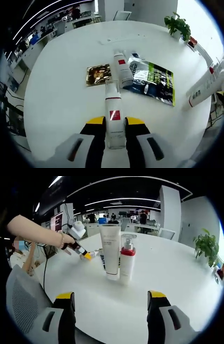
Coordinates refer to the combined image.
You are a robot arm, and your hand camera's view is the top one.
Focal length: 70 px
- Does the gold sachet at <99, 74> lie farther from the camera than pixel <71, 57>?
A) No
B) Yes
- A
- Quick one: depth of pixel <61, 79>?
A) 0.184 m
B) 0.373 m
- A
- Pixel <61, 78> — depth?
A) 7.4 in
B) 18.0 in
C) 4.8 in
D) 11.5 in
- A
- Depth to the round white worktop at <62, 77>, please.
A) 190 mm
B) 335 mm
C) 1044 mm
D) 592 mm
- A
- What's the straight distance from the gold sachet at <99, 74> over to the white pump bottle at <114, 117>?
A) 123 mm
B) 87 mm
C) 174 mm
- A
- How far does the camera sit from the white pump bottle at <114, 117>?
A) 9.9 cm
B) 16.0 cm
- A
